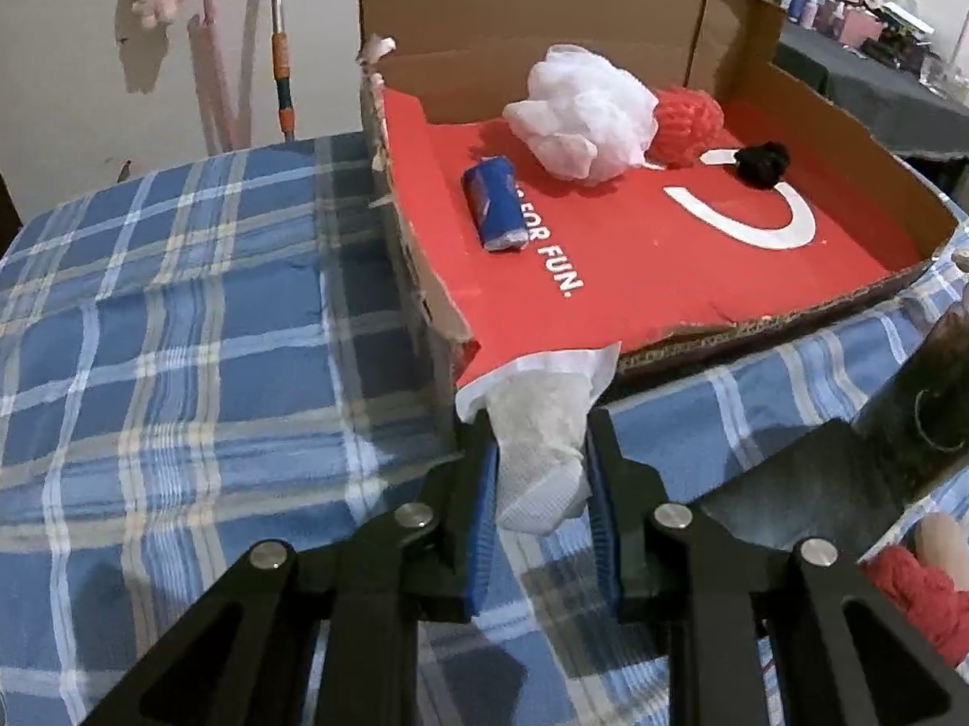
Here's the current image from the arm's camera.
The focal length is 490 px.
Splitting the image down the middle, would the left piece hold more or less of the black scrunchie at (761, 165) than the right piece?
less
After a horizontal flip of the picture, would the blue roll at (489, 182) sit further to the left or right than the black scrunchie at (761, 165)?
right
